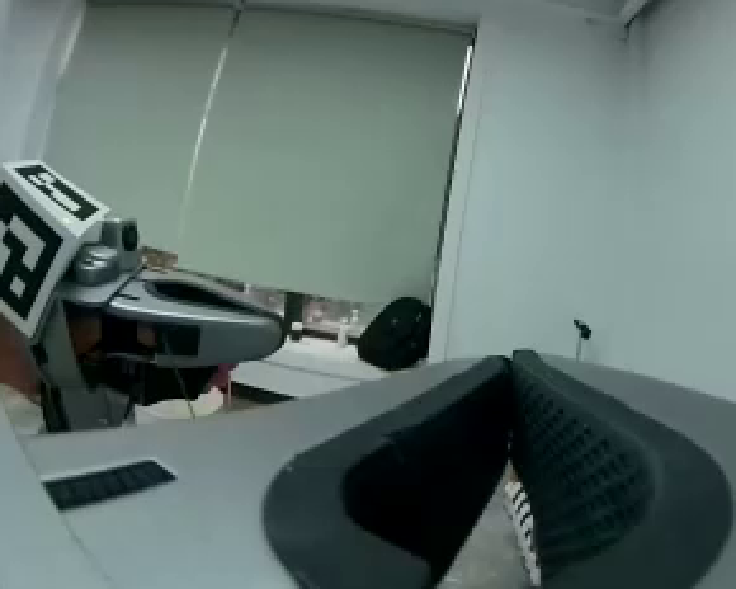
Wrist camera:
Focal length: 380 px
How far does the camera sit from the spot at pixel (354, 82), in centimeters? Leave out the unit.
253.2
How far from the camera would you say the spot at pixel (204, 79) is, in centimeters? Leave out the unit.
279.5
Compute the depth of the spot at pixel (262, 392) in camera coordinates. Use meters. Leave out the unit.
2.999
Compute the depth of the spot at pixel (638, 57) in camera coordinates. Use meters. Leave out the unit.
1.694
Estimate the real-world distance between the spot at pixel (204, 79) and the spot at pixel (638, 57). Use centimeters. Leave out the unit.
327.6
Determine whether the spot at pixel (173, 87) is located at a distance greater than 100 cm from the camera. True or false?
true
